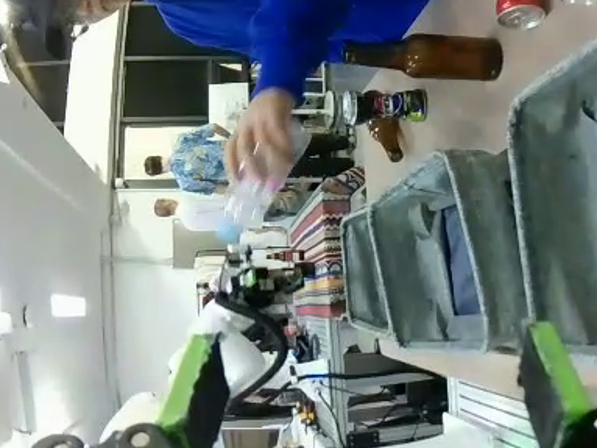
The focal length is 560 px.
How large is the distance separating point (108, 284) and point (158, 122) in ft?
6.346

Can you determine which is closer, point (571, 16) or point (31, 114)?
point (571, 16)

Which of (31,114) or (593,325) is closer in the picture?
(593,325)

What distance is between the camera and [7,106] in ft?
10.462

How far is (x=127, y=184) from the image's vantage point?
623.0 cm

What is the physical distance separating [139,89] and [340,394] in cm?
500.4

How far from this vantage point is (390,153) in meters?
1.031

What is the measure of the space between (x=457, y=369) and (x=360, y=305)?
0.349 metres

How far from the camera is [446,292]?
0.784m

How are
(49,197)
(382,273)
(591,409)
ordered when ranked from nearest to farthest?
(591,409)
(382,273)
(49,197)

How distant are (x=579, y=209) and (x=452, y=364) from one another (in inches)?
17.07

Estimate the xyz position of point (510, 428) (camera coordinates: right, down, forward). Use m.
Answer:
(0.359, 0.363, 0.887)

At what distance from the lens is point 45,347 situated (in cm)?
387.0

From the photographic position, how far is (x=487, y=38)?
626 millimetres

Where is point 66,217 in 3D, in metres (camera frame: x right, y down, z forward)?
(-2.029, -0.026, 4.627)

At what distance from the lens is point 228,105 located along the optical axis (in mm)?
5225

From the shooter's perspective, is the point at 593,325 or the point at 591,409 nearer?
the point at 591,409

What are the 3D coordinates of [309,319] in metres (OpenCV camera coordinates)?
(0.049, 0.475, 2.778)

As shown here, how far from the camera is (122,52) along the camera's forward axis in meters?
6.250

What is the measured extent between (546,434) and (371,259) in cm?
99.6

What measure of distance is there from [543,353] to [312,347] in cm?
267.3

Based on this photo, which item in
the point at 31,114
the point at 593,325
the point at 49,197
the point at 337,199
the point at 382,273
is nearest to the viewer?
the point at 593,325

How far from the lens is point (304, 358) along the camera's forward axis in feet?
9.353
